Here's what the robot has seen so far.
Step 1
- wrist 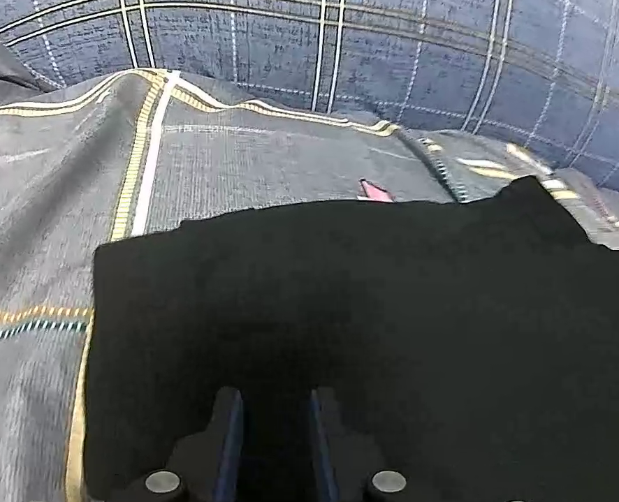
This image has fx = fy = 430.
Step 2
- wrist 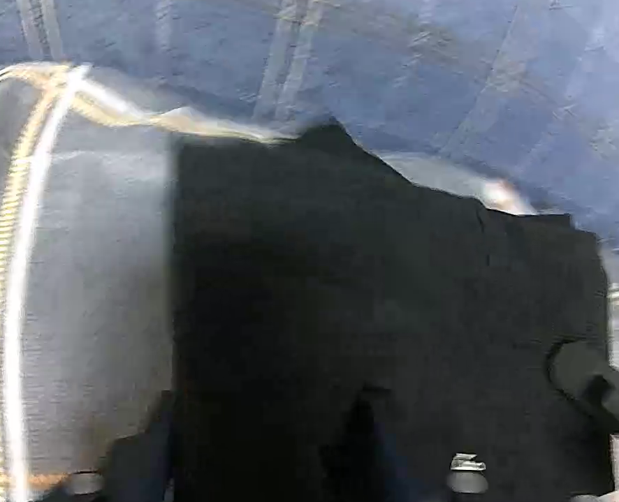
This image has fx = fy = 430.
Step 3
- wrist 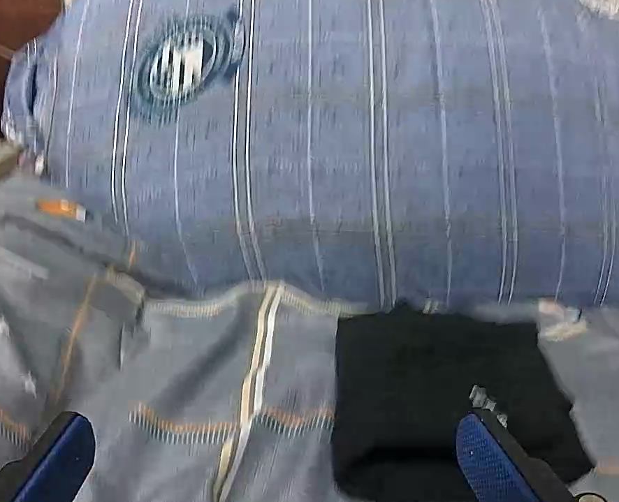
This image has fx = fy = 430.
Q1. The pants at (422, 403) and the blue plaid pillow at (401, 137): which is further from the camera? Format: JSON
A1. {"answer": "blue plaid pillow"}

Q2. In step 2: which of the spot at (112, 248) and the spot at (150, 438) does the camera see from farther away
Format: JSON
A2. {"answer": "spot at (112, 248)"}

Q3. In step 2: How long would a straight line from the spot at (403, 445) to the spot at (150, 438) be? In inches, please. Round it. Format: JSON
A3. {"answer_in": 2}

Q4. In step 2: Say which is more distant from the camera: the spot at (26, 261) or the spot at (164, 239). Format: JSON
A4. {"answer": "spot at (164, 239)"}

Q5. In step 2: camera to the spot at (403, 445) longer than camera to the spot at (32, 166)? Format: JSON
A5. {"answer": false}

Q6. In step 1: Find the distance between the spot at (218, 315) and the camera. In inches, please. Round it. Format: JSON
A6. {"answer_in": 6}

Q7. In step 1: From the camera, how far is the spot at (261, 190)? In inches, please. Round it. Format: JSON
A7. {"answer_in": 10}

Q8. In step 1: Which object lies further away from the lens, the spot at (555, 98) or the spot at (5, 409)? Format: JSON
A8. {"answer": "spot at (555, 98)"}

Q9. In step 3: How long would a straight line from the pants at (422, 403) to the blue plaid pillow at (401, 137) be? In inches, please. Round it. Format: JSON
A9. {"answer_in": 13}

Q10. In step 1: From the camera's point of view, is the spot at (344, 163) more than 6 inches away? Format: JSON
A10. {"answer": true}

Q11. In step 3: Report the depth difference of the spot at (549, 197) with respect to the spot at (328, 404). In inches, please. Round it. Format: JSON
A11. {"answer_in": 6}

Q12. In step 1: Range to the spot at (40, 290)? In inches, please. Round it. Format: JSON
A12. {"answer_in": 7}

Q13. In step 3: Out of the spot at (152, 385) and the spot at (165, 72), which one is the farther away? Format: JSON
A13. {"answer": "spot at (165, 72)"}

